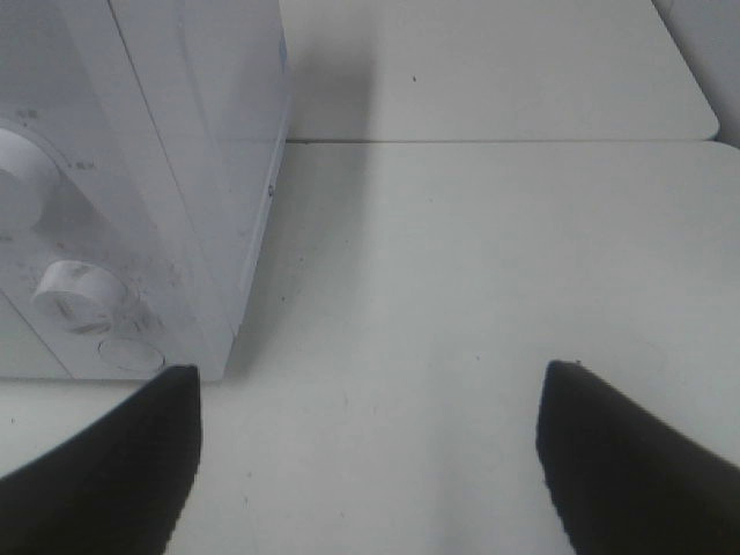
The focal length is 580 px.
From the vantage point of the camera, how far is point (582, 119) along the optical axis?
0.536 m

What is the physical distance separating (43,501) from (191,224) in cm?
23.1

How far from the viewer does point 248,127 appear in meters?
0.391

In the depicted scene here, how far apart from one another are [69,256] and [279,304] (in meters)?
0.163

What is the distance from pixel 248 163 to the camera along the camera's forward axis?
39.2cm

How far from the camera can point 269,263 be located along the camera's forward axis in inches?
17.10

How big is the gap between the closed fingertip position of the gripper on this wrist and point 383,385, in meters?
0.249

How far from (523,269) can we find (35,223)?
312 millimetres

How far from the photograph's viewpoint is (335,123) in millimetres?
545

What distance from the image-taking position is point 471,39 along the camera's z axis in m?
0.631

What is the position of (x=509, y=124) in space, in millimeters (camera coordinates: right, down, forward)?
(128, -120, 534)

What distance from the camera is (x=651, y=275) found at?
0.417m

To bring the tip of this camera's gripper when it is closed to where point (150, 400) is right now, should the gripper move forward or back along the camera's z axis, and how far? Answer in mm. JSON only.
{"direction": "back", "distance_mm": 22}

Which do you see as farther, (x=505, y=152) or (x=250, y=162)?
(x=505, y=152)

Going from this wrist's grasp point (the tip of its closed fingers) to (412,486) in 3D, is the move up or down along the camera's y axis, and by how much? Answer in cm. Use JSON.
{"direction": "down", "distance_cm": 9.7}

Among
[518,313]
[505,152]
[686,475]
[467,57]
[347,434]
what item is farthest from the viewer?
[467,57]

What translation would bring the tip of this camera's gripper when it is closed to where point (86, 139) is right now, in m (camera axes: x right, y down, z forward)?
(-0.106, -0.074, 0.097)

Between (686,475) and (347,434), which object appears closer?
(686,475)

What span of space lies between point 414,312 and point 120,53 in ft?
0.817

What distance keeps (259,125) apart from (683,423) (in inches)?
13.29

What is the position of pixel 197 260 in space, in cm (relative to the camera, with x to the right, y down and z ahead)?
(-8.9, 0.3, 29.9)

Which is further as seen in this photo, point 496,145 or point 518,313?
point 496,145

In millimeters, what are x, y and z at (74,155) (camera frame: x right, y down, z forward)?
(-113, -38, 222)

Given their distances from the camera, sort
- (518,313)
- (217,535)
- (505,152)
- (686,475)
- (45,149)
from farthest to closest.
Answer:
(505,152)
(518,313)
(217,535)
(45,149)
(686,475)

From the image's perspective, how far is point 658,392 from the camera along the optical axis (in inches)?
14.02

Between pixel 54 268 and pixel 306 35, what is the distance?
1.512 feet

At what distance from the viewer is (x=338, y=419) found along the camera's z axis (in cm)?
35.0
